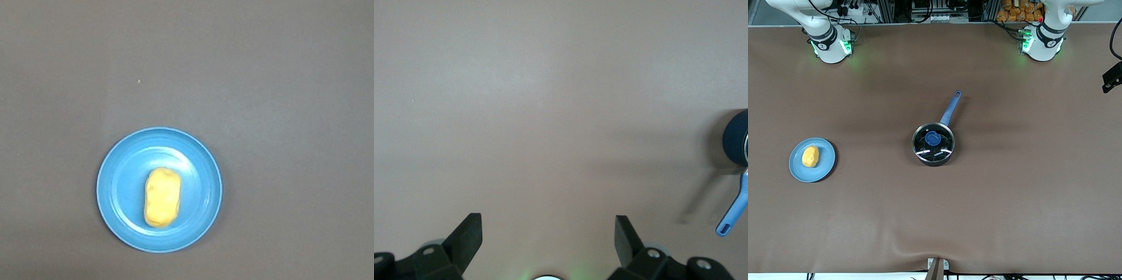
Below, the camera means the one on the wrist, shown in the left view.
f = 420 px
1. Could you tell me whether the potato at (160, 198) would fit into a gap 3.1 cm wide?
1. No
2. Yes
1
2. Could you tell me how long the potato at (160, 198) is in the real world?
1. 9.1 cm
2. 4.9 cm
1
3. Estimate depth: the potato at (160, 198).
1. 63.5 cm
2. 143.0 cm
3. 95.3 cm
1
